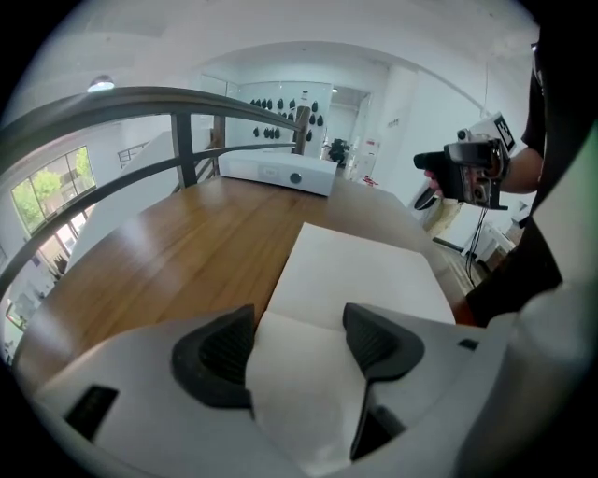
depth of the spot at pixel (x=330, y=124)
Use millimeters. Around 5081 mm
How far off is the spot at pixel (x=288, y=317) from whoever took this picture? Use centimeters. Around 10.4 cm
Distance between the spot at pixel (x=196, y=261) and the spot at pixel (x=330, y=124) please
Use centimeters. Around 713.7 cm
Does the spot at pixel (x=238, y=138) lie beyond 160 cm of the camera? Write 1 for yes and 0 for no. 1
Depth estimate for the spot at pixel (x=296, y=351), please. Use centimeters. Around 8.4 cm
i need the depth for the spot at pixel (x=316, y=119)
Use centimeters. Around 279.1 cm
